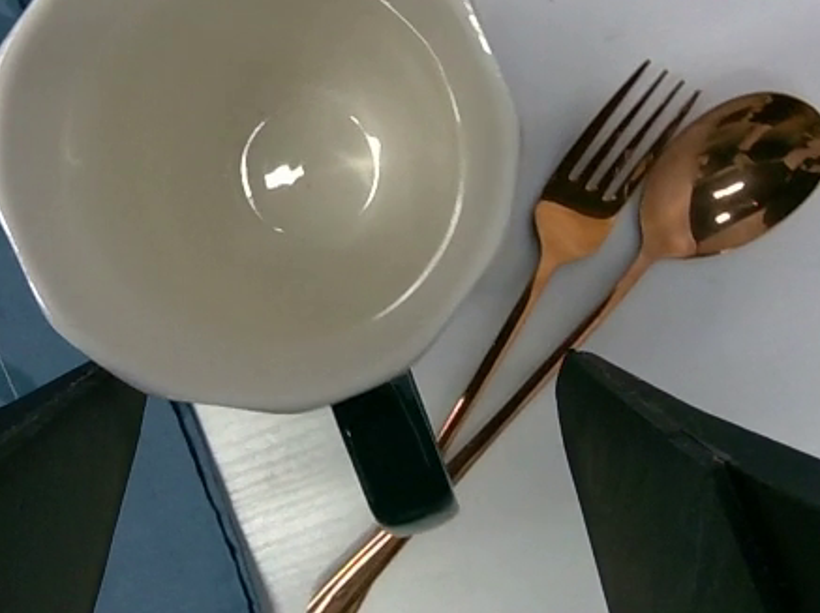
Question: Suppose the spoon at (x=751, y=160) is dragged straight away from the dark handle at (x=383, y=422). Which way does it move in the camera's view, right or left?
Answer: right

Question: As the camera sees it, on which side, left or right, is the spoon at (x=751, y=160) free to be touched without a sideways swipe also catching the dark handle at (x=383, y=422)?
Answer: right

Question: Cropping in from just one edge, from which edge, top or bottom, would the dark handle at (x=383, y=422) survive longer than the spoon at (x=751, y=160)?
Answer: top

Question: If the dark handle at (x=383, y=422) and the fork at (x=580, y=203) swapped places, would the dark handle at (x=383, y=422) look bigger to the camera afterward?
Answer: no

